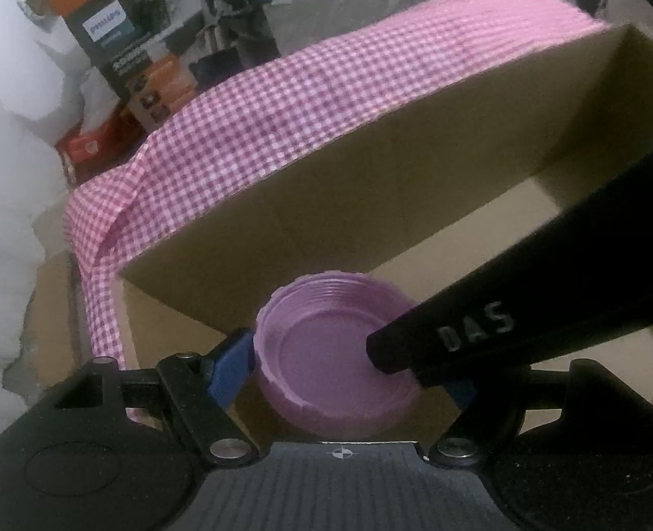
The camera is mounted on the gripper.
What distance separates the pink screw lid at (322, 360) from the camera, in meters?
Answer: 0.143 meters
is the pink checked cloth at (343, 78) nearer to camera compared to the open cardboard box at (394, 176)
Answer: no
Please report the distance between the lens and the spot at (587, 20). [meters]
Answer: 0.282 meters
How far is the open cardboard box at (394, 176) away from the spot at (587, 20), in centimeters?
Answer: 35.2 centimeters
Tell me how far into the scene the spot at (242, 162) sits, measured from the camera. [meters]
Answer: 0.277 meters
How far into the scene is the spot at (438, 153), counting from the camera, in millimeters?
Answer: 170 millimeters
